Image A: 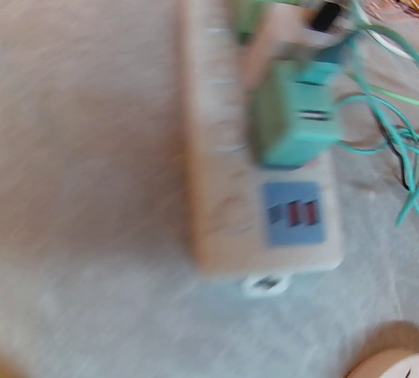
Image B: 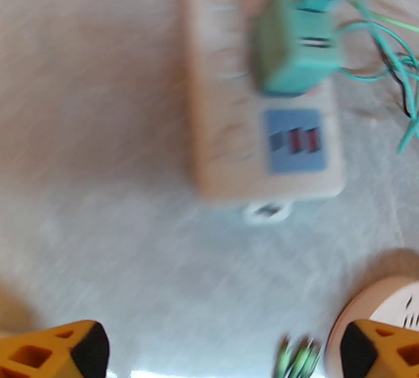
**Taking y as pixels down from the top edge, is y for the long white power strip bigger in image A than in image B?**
yes

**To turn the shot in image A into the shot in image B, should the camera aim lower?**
yes

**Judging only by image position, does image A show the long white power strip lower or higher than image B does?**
lower

